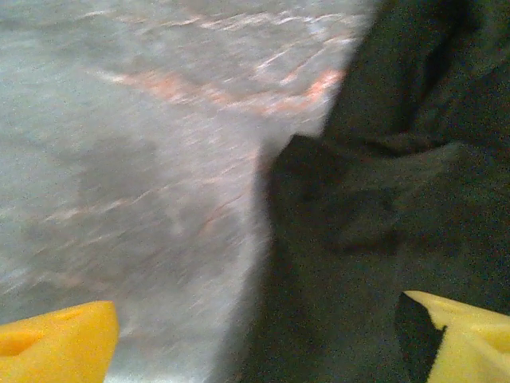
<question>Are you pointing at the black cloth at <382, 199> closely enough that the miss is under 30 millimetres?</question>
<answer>No.</answer>
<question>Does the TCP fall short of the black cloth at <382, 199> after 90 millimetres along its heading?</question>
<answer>No.</answer>
